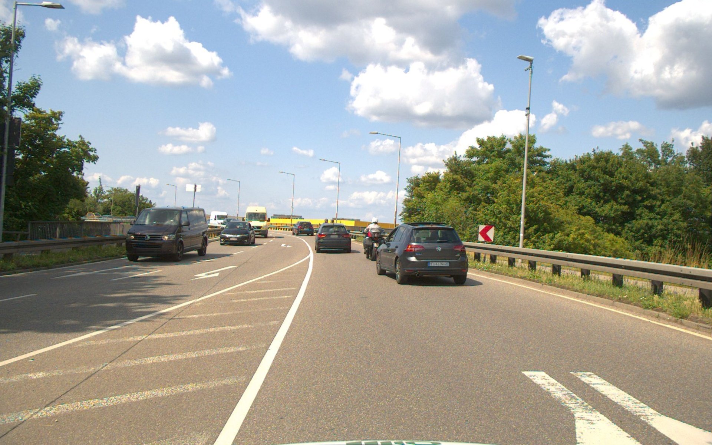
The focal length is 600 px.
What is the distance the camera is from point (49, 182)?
27.4 metres

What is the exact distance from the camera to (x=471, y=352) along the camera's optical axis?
7.11 metres

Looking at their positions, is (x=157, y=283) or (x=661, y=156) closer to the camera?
(x=157, y=283)

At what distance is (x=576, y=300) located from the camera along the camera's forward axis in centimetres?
1221

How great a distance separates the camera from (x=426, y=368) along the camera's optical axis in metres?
6.29

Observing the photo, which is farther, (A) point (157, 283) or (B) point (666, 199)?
(B) point (666, 199)

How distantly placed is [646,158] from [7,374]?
56.2 m

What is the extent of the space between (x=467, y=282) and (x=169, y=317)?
733cm

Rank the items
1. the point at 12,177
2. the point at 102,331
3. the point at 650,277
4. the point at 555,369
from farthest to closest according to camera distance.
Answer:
1. the point at 12,177
2. the point at 650,277
3. the point at 102,331
4. the point at 555,369

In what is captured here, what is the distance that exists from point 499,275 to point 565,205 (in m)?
23.0

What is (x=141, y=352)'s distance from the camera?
698 centimetres

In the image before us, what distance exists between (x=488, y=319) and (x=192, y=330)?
4.53m

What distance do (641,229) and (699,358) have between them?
1504 inches

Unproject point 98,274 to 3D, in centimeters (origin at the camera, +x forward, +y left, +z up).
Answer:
(1705, 752, -150)

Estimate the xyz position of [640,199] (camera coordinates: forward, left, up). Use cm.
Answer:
(4432, -2065, 138)

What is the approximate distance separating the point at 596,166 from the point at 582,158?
2952mm

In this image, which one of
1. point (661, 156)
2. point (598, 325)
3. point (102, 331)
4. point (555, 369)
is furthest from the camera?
point (661, 156)

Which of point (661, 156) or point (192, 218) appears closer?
point (192, 218)

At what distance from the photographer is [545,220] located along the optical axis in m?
35.9

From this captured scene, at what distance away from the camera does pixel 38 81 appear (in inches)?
963

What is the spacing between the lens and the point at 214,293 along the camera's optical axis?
12674 mm

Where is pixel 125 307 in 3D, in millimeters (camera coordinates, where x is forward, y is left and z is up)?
(10488, 4143, -1481)

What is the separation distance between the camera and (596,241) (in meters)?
36.5
